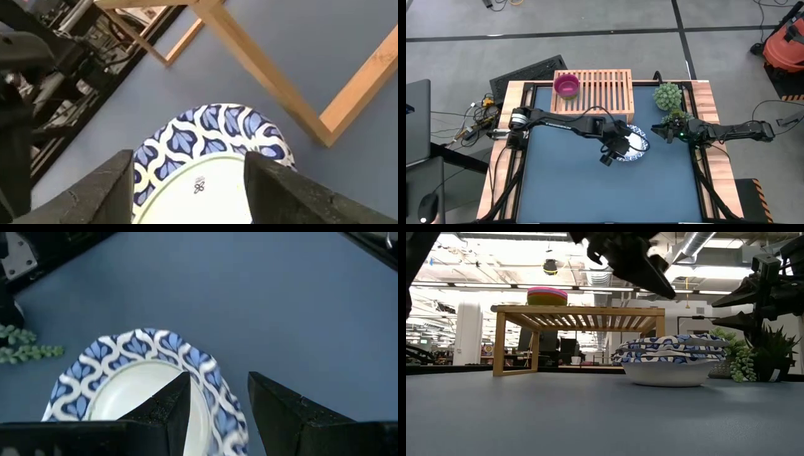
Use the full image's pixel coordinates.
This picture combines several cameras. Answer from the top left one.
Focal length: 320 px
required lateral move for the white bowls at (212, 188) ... right
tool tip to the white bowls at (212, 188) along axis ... 5 in
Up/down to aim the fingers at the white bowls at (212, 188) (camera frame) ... down
